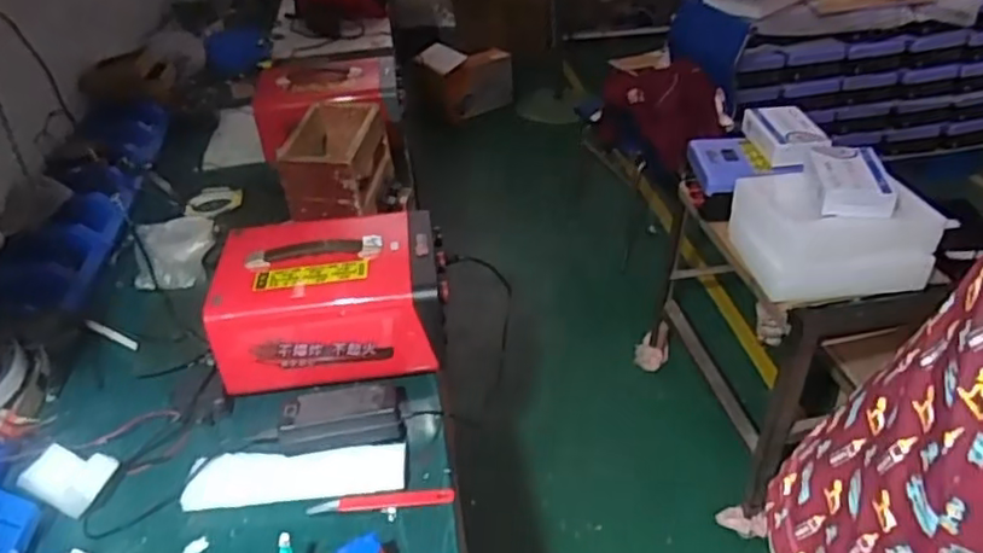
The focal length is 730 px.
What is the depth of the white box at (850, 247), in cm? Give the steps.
Edges: (727, 229), (945, 229)
Physical span ≈ 42.6 cm
Span in the image = 945 - 727 = 218 px
Distance = focal length * physical span / span in the image = 730 * 42.6 / 218 = 142.7 cm
